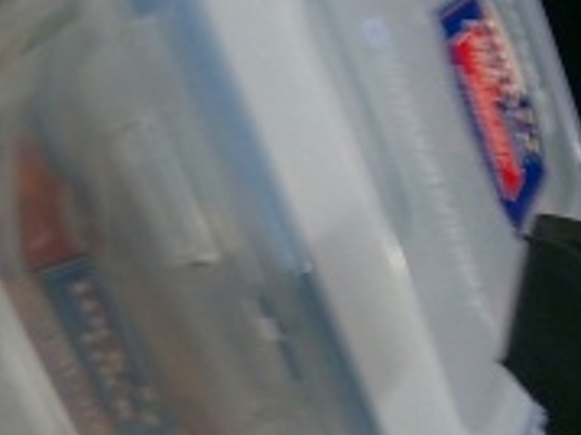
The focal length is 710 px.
the container at pixel (x=258, y=241) camera range (cm): 8.6
point (x=439, y=108) range from camera (cm): 14.1
point (x=134, y=222) camera distance (cm): 9.3
